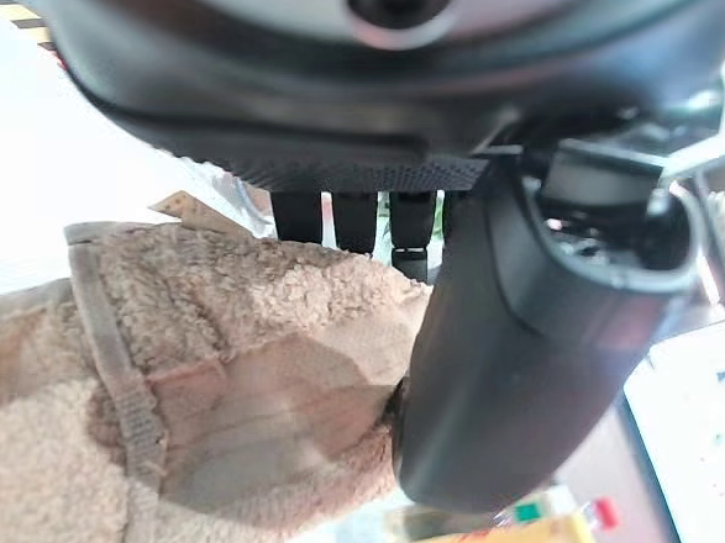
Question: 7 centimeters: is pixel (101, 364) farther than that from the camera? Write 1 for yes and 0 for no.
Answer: 1

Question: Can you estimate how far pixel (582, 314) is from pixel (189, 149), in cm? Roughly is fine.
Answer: 7 centimeters

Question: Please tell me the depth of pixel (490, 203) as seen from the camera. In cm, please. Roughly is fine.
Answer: 5 centimeters

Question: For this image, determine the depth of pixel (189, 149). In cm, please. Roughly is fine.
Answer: 7 centimeters

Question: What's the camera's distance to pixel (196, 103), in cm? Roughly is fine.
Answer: 6 centimeters

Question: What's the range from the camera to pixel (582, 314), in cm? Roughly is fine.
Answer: 5 centimeters

